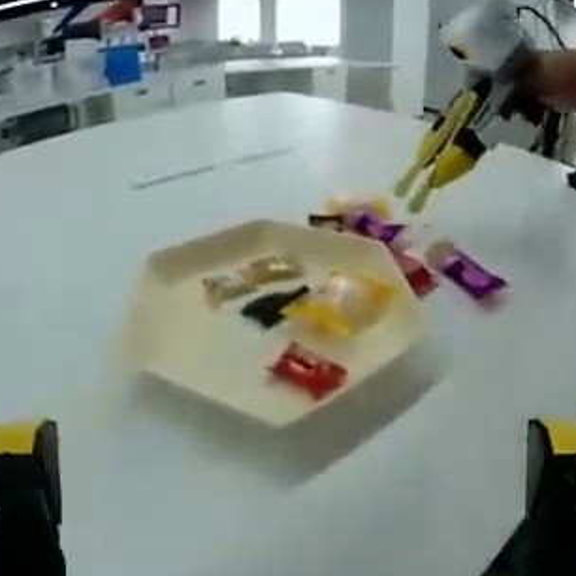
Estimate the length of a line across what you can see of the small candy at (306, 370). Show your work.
True span ≈ 4.0 cm
Edge pixels: (281, 356), (338, 389)
Span in the image = sqrt((338 - 281)^2 + (389 - 356)^2) = 66 px
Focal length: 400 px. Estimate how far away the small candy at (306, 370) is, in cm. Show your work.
Depth = focal length * true span / span in the image = 400 * 4.0 / 66 = 24.2 cm
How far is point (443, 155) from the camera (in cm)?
36.3
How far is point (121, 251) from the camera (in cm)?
38.9
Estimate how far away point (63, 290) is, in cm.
32.7
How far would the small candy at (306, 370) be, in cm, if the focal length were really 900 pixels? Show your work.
Depth = focal length * true span / span in the image = 900 * 4.0 / 66 = 54.5 cm
